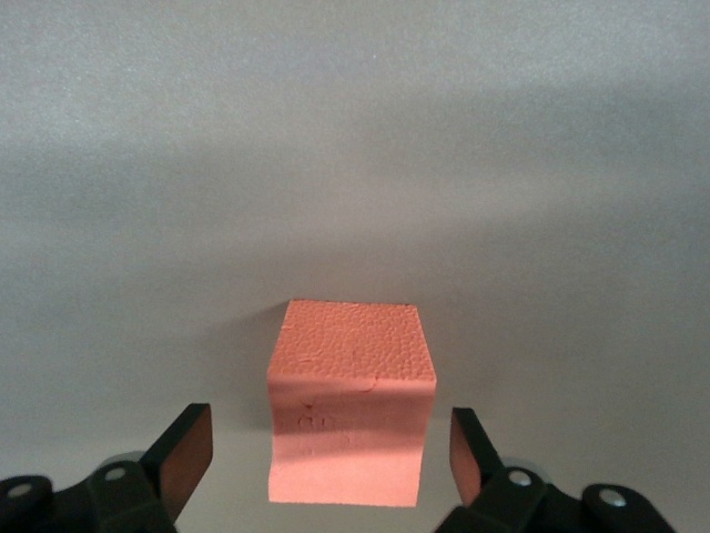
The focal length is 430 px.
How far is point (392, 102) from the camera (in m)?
0.168
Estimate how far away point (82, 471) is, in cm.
23.6
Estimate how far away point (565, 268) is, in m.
0.193
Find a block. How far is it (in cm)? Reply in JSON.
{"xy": [351, 378], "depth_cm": 14.7}
